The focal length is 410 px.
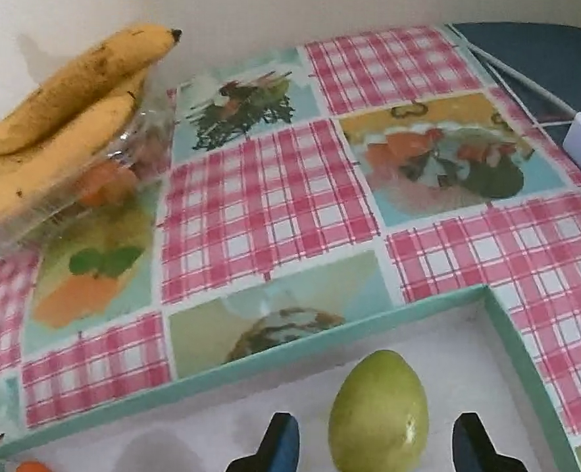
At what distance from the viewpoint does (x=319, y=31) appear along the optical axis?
0.356 meters

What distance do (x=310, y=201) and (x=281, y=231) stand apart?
0.082 feet

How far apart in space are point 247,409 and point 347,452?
0.217 feet

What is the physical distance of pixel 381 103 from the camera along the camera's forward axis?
0.284 metres

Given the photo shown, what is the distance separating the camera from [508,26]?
0.340 m

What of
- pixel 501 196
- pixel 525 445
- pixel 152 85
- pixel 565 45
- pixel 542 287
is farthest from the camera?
pixel 565 45

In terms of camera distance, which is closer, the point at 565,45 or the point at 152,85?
the point at 152,85

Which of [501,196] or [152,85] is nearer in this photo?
[501,196]

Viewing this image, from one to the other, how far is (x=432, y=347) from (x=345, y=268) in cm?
5.8

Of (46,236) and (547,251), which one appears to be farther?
(46,236)

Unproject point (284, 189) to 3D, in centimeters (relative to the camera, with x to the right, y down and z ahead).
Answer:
(-0.4, -2.8, 24.3)

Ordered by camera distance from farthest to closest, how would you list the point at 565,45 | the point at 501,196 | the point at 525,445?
1. the point at 565,45
2. the point at 501,196
3. the point at 525,445

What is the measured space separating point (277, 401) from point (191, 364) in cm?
5.0

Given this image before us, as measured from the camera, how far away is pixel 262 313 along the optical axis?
0.646 feet

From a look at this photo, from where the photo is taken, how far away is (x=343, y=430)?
0.404 ft

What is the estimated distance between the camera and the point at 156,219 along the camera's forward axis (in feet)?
0.854

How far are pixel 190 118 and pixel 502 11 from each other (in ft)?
1.067

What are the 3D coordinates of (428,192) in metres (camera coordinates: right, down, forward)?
(0.075, -0.026, 0.215)

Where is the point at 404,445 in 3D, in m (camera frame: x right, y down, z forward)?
(0.036, 0.068, 0.115)

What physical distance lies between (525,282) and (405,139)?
0.123 meters

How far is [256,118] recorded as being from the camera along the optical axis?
30.5 centimetres

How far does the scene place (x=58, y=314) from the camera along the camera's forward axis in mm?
236

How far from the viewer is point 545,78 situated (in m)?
0.278
